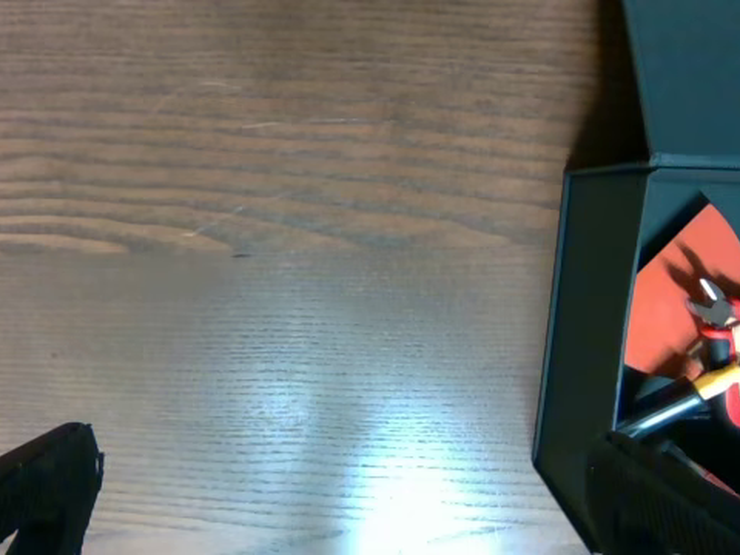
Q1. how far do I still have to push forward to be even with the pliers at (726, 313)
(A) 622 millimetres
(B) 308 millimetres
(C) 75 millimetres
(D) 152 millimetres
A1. D

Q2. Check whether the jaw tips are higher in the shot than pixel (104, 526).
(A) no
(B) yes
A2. B

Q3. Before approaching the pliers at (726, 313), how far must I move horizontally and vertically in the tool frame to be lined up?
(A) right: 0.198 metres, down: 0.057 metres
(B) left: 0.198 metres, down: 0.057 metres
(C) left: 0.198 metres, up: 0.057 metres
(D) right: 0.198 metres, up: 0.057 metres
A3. A

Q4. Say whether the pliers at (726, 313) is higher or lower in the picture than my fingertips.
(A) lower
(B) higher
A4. B

